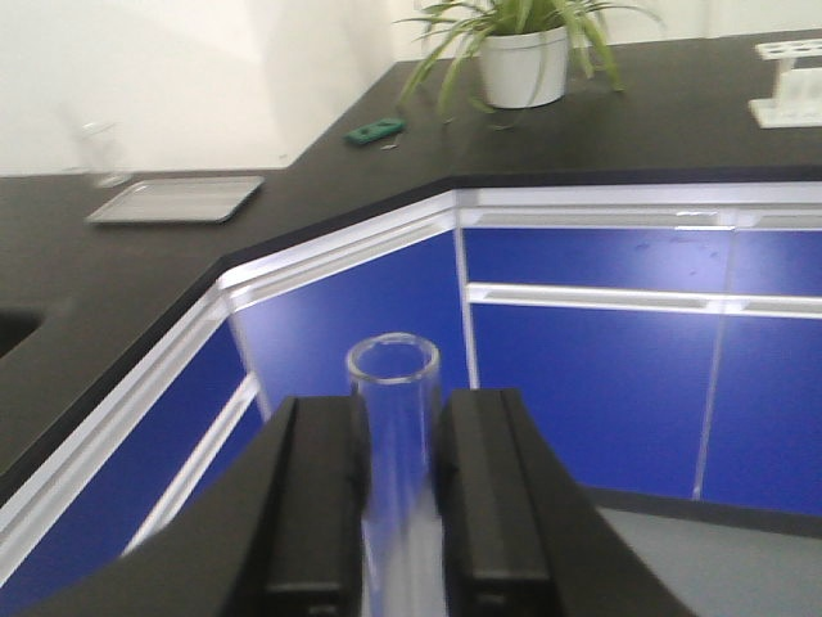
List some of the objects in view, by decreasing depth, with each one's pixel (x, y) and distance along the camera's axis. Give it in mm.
- green plastic object: [384, 127], 1142 mm
- white plastic object: [527, 70], 1111 mm
- clear glass: [104, 156], 1102 mm
- potted green plant: [522, 46], 1084 mm
- white tray: [193, 199], 992 mm
- white plastic object: [796, 99], 930 mm
- clear glass: [396, 375], 107 mm

